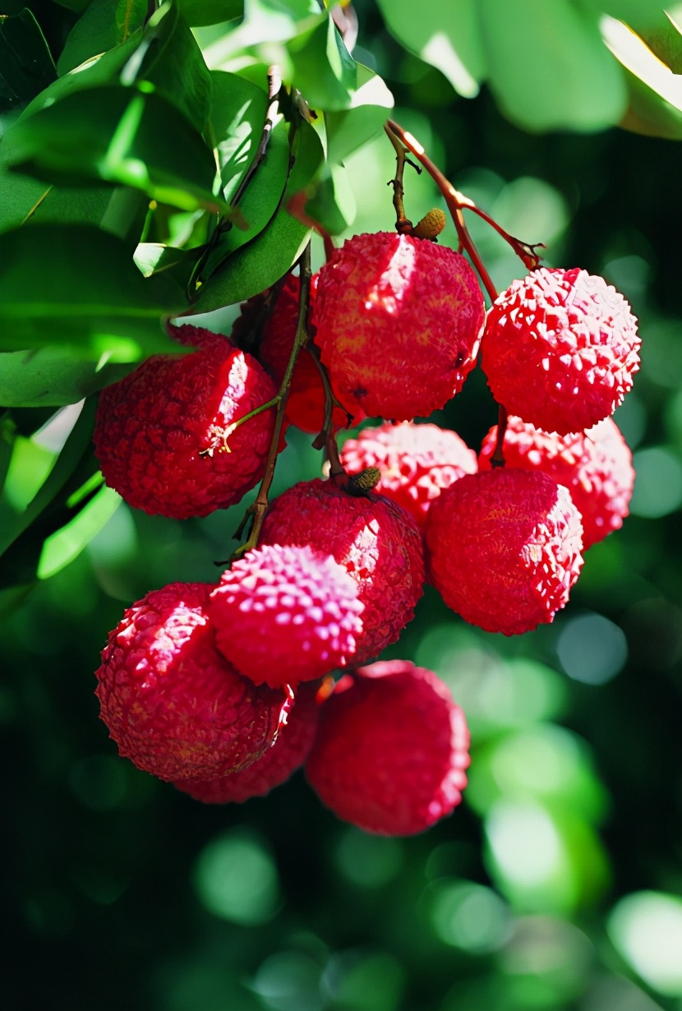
The longest side of the red lychee fruit @ (181,691) is approximately 3.6 cm.
The lychee stem @ (449,200) measures 0.3 cm across.
In reality, the hanging fruit bunch @ (368,510) is 9.5 cm wide.
